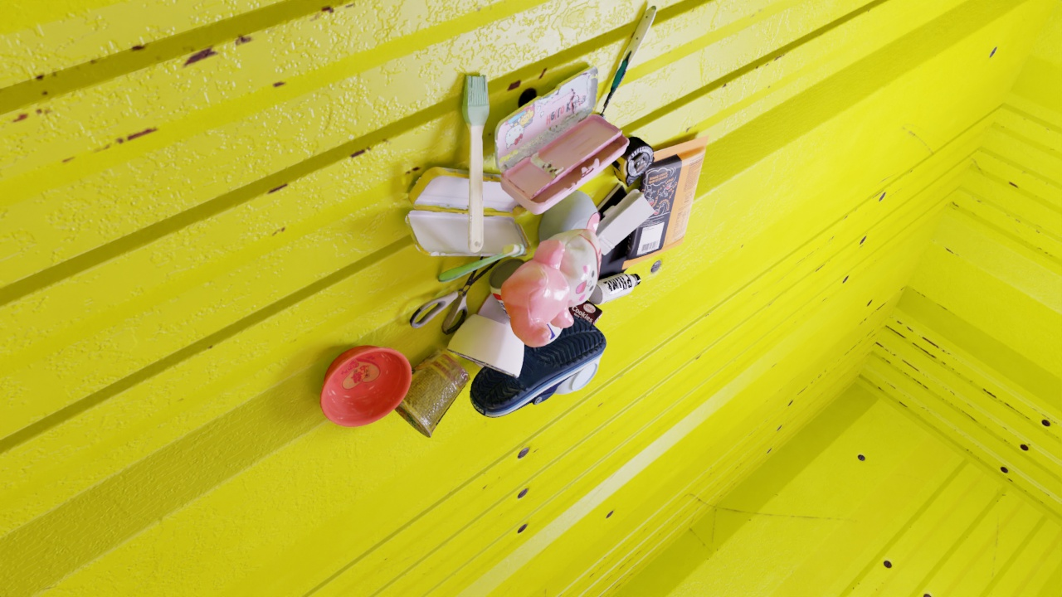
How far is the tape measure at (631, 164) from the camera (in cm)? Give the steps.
Endpoints: (646, 142), (619, 180)
Real size ≈ 7.1 cm
Apparent size = √((646 - 619)² + (180 - 142)²) = 47 px
Focal length ≈ 760 px
Distance = focal length · real size / apparent size = 760 · 7.1 / 47 = 114.8 cm
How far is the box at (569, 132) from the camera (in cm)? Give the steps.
Endpoints: (505, 192), (616, 126)
Real size ≈ 16.7 cm
Apparent size = √((616 - 505)² + (192 - 126)²) = 129 px
Distance = focal length · real size / apparent size = 760 · 16.7 / 129 = 98.4 cm
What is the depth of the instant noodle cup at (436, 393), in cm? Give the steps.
Endpoints: (455, 355), (408, 423)
Real size ≈ 12.3 cm
Apparent size = √((455 - 408)² + (423 - 355)²) = 83 px
Distance = focal length · real size / apparent size = 760 · 12.3 / 83 = 112.6 cm
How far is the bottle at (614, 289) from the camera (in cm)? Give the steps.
Endpoints: (589, 299), (640, 280)
Real size ≈ 9.7 cm
Apparent size = √((640 - 589)² + (299 - 280)²) = 54 px
Distance = focal length · real size / apparent size = 760 · 9.7 / 54 = 136.5 cm
